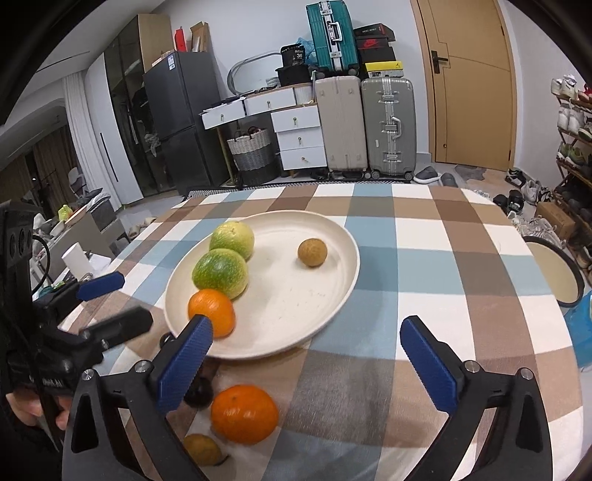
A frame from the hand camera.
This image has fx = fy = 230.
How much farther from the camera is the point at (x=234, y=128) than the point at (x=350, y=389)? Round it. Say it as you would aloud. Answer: Two hundred six centimetres
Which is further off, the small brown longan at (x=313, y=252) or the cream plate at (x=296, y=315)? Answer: The small brown longan
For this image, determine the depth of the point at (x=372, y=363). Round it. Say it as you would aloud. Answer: Sixteen centimetres
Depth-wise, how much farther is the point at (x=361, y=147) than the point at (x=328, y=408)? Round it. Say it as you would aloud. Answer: One hundred fifty centimetres
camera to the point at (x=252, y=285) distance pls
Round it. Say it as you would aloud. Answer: Twenty-five centimetres
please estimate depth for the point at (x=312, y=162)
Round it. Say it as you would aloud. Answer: One hundred ninety centimetres
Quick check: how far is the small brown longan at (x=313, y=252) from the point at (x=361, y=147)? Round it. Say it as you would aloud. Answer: One hundred sixty-nine centimetres
